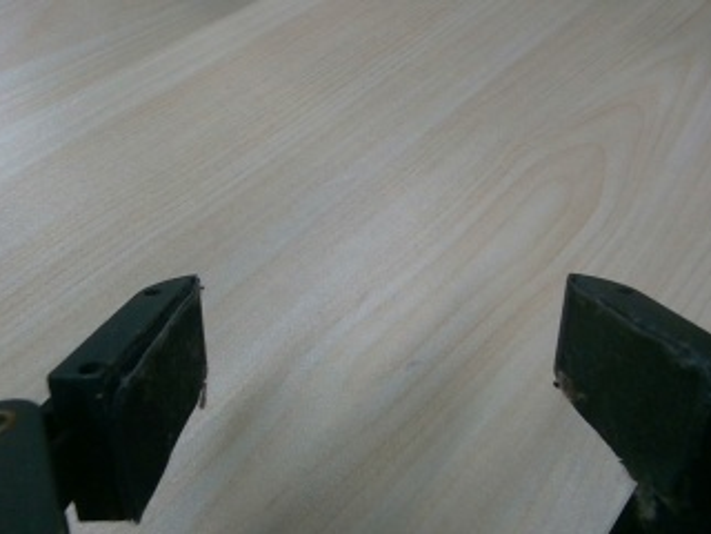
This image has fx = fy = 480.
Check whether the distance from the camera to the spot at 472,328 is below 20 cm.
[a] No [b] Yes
[b]
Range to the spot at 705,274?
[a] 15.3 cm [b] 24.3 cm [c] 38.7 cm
[a]
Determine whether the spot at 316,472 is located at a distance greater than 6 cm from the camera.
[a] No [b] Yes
[b]
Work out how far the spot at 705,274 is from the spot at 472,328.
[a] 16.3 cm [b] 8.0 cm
[b]
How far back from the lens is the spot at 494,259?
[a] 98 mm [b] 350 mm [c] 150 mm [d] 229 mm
[c]
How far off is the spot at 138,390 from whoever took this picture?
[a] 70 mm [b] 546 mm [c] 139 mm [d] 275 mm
[a]
